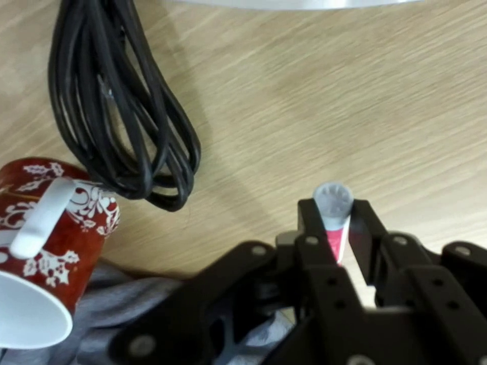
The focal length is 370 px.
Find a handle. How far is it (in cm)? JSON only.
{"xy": [33, 233], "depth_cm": 18.9}
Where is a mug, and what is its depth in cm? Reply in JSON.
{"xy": [20, 251], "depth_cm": 19.3}
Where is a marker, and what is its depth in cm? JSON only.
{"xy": [333, 194], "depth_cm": 17.2}
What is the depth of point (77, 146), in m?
0.216
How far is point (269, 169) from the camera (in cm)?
26.3
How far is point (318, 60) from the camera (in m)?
0.211
